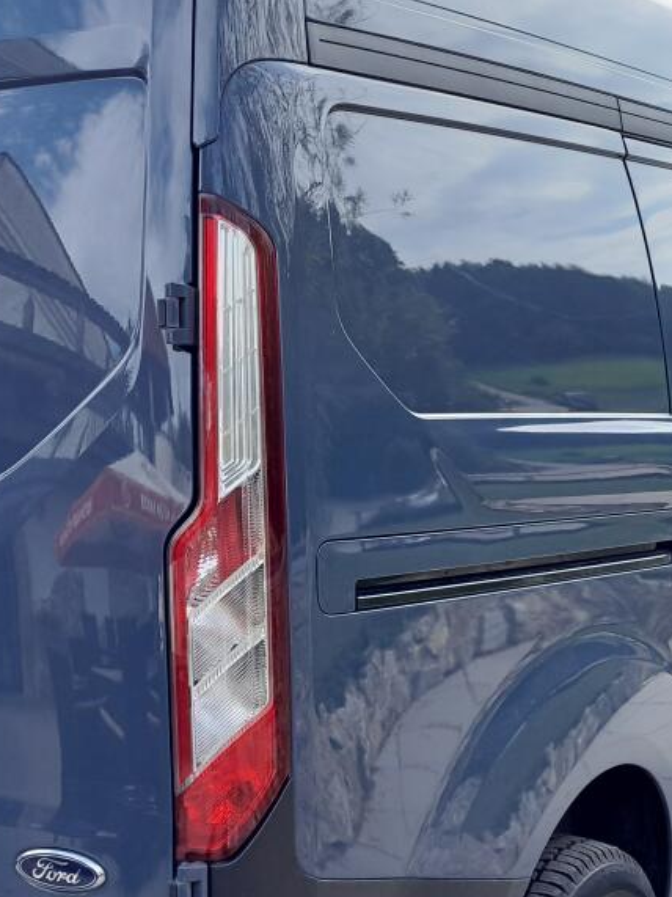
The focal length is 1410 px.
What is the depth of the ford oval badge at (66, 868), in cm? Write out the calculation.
Edges: (15, 862), (106, 879)
Actual size ≈ 12.2 cm
Size in the image = √((106 − 15)² + (879 − 862)²) = 93 px
Depth = focal length × actual size ÷ size in the image = 1410 × 12.2 ÷ 93 = 185.0 cm
